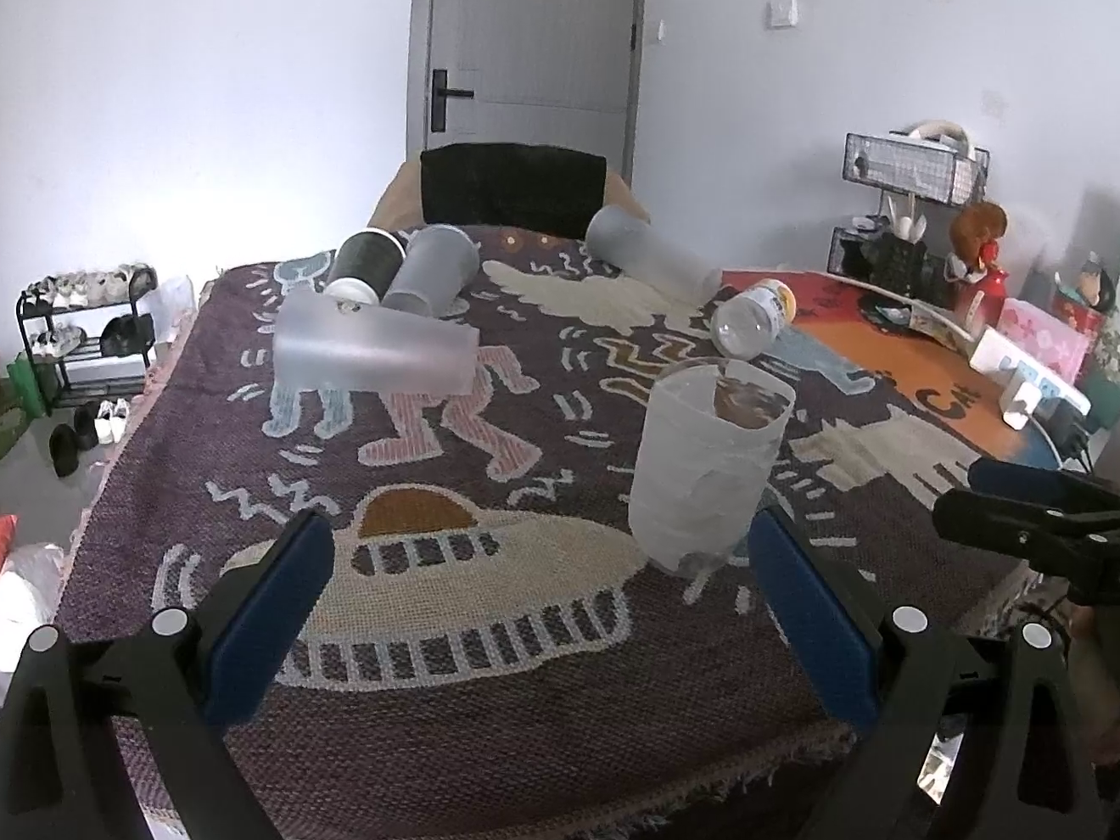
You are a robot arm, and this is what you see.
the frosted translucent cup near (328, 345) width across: 6.6 cm.
